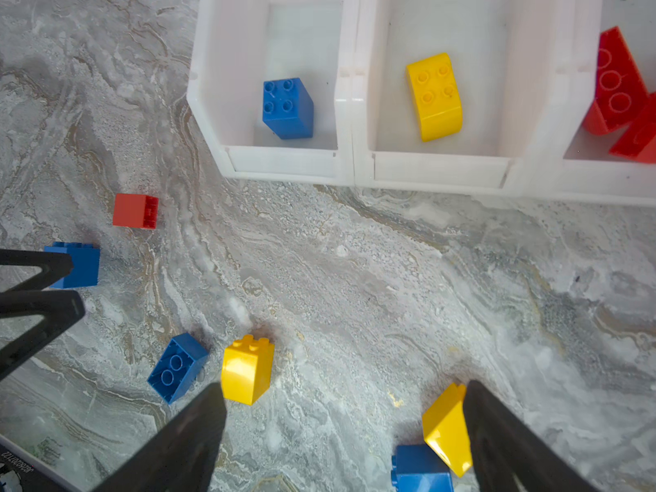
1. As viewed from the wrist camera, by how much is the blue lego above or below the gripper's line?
You need 75 mm up.
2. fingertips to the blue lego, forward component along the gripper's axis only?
That'd be 181 mm.
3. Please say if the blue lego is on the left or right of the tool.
The answer is left.
